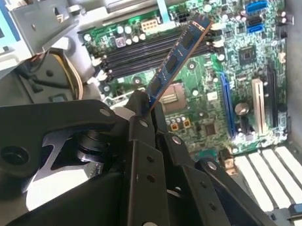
Next: overall length of the ram at column 179, row 55. Report lengths in m. Just the number. 0.051
Give the depth of the ram at column 179, row 55 relative to the camera. Report lengths in m. Just the number. 0.137
